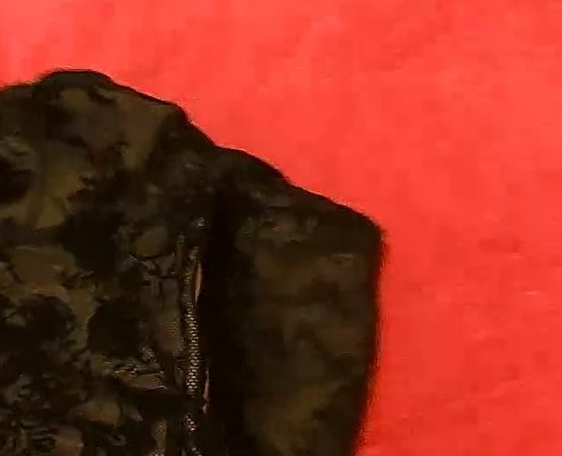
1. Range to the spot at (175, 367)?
approx. 0.133m
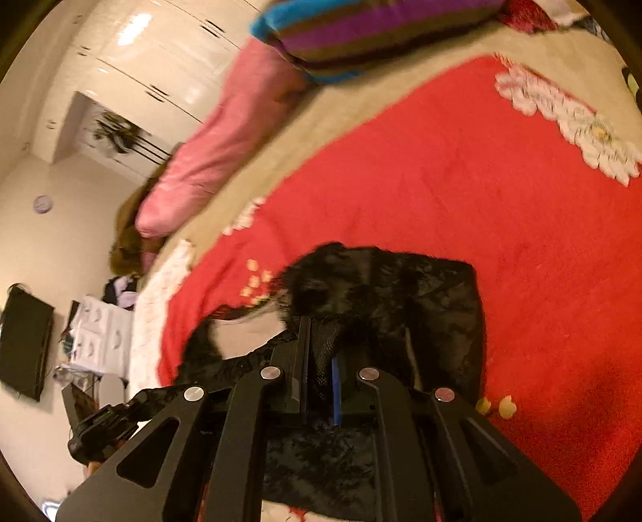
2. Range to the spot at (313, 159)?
approx. 0.358m
